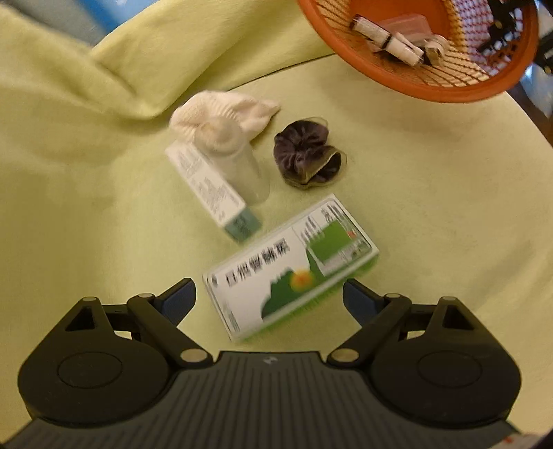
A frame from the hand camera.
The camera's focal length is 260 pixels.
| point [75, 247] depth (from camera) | 236 millimeters |
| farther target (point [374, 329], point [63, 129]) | point [63, 129] |
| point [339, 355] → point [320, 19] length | 231 millimeters |
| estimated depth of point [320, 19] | 163 millimeters |
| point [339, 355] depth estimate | 62 millimeters |
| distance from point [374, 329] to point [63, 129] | 362 millimeters |
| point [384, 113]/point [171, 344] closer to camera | point [171, 344] |
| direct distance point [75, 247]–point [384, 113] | 378 millimeters |
